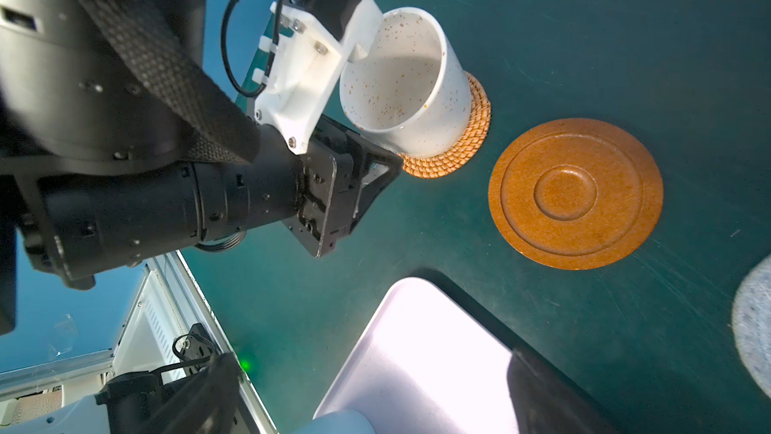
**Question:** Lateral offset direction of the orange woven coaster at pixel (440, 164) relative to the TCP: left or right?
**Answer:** right

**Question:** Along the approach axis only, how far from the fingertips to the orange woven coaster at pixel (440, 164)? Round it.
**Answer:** 21 centimeters

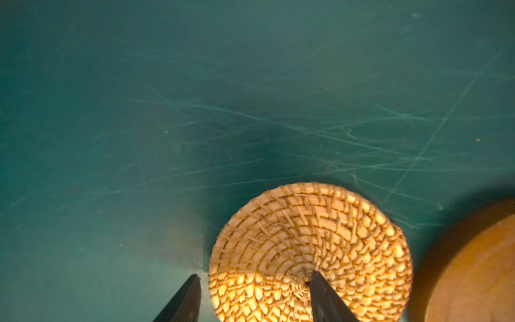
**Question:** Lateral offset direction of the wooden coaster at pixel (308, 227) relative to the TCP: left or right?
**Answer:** right

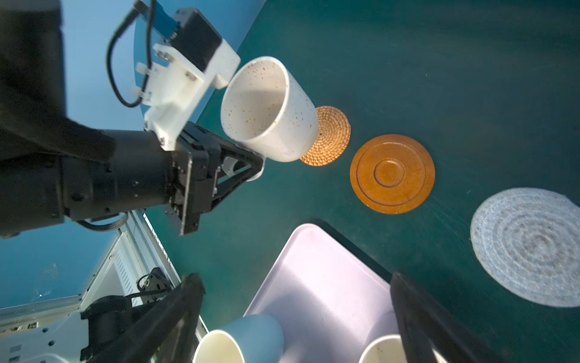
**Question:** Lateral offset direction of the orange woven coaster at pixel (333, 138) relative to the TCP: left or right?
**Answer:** right

